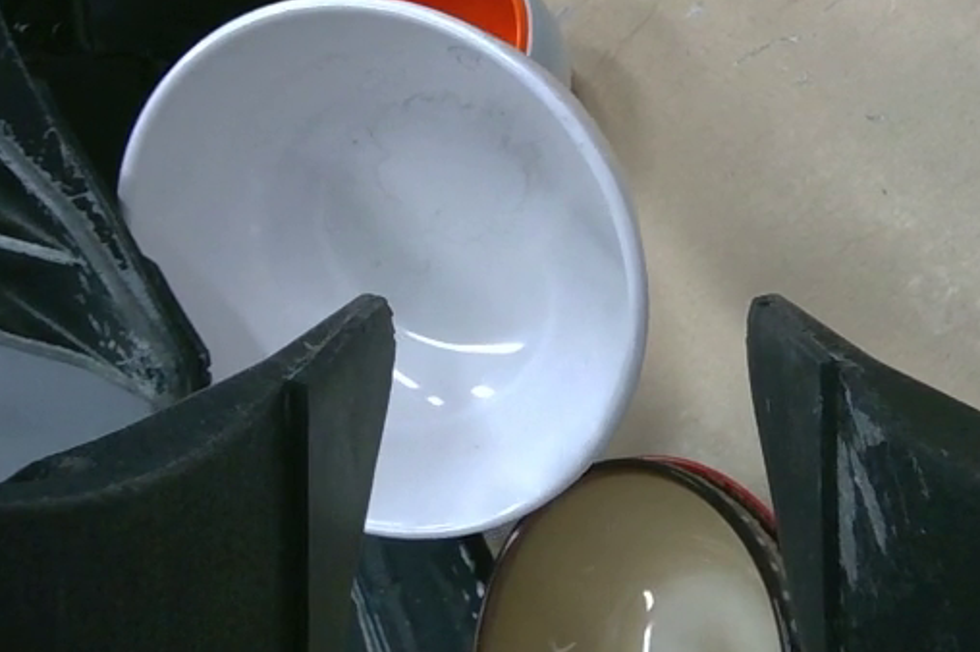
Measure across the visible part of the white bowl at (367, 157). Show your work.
Actual size ≈ 10.5 cm
Opposite edges: (199, 43), (601, 446)
Apparent size = √((601 − 199)² + (446 − 43)²) = 569 px
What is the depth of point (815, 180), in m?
0.318
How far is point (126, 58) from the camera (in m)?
0.209
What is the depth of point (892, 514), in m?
0.083
